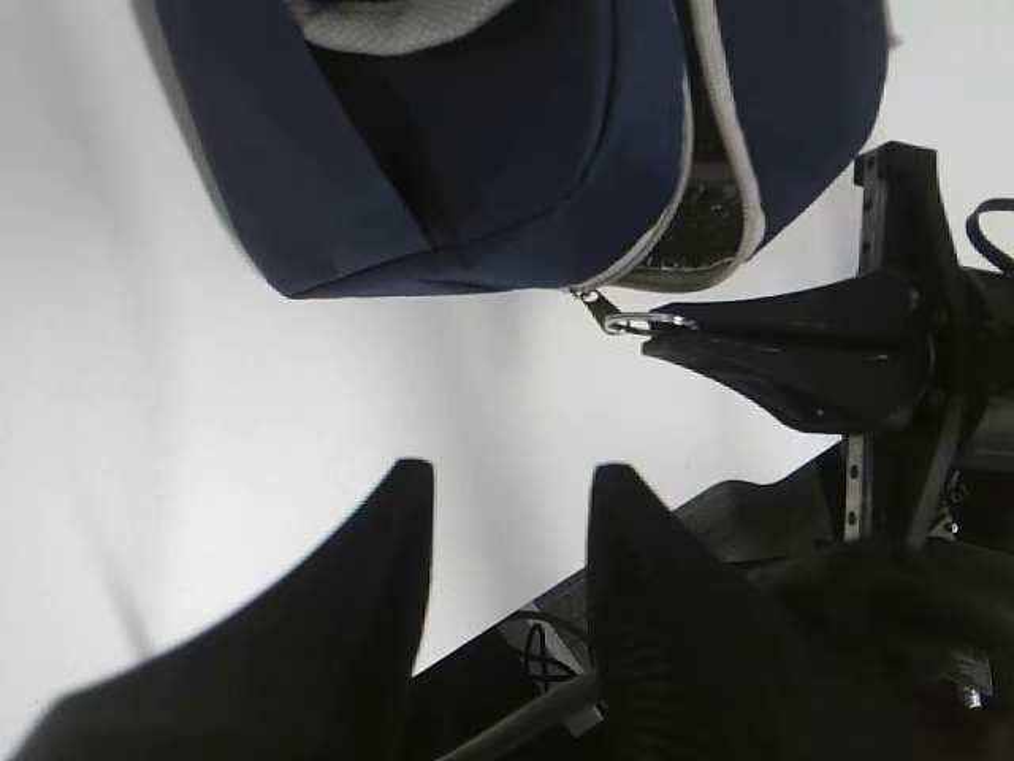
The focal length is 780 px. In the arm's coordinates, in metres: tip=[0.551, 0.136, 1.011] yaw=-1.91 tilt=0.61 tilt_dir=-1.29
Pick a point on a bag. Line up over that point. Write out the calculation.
Bag: at (461, 143)
Where the gripper would land: (233, 410)
Error right in the image: about 0.028 m
Error up in the image: about 0.083 m
Image right, in the arm's axes = (cos(yaw), sin(yaw)) = (cos(-1.91), sin(-1.91)) = (-0.333, -0.943)
Image up, in the arm's axes = (-sin(yaw), cos(yaw)) = (0.943, -0.333)
Move = error right * image right + error up * image up = 0.028 * (-0.333, -0.943) + 0.083 * (0.943, -0.333) = (0.069, -0.054) m
Target = tip + move = (0.551, 0.136) + (0.069, -0.054) = (0.620, 0.082) m
Distance to move = sqrt(0.069^2 + (-0.054)^2) = 0.088 m
Lined up before moving (within 0.02 m)? 0.088 >= 0.02, so no
